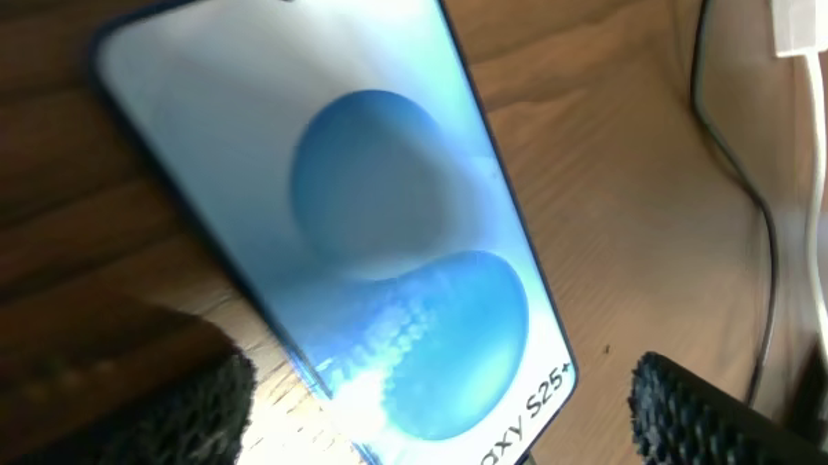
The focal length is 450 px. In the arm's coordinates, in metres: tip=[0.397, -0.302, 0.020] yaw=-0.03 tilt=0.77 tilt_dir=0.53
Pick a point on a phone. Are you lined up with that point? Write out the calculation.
Phone: pixel (283, 81)
Where the gripper would land if lowered straight down: (384, 346)
Offset right in the image ≈ -0.025 m
Offset up in the image ≈ 0.061 m
Image right, in the arm's axes = (cos(yaw), sin(yaw)) = (cos(-0.03), sin(-0.03)) = (1.000, -0.030)
Image up, in the arm's axes = (-sin(yaw), cos(yaw)) = (0.030, 1.000)
Move = offset right × image right + offset up × image up = -0.025 × (1.000, -0.030) + 0.061 × (0.030, 1.000) = (-0.023, 0.062) m
New position = tip + move = (0.397, -0.302) + (-0.023, 0.062) = (0.374, -0.240) m
Distance to move = √((-0.023)² + 0.062²) = 0.066 m
Lined up (within 0.02 m)? 0.066 ≥ 0.02, so no
